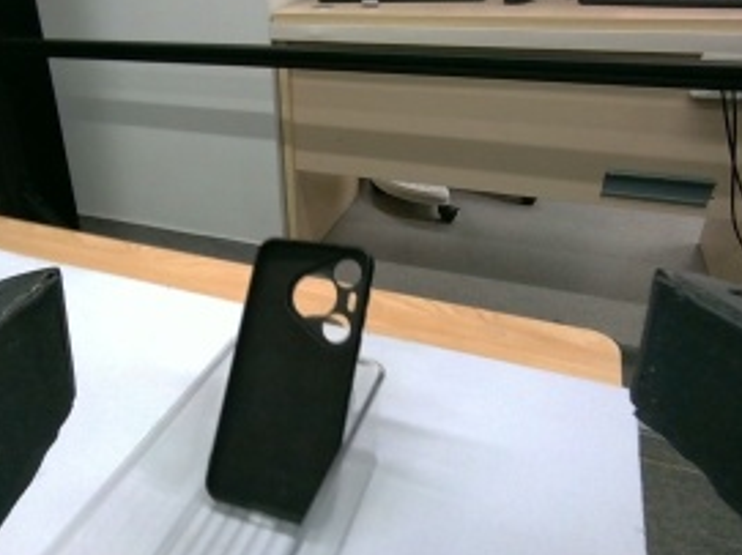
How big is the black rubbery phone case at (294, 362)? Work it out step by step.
Actual size ≈ 16.1 cm
Edge pixels: (263, 508), (321, 244)
Apparent size = √((321 - 263)² + (508 - 244)²) = 270 px
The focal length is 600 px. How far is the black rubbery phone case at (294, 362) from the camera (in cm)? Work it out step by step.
Distance from the camera = focal length · actual size / apparent size = 600 · 16.1 / 270 = 35.8 cm
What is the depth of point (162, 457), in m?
0.32
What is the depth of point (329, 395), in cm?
34.9
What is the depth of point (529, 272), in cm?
175.8
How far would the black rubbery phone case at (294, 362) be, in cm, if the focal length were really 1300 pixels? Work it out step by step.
Distance from the camera = focal length · actual size / apparent size = 1300 · 16.1 / 270 = 77.5 cm
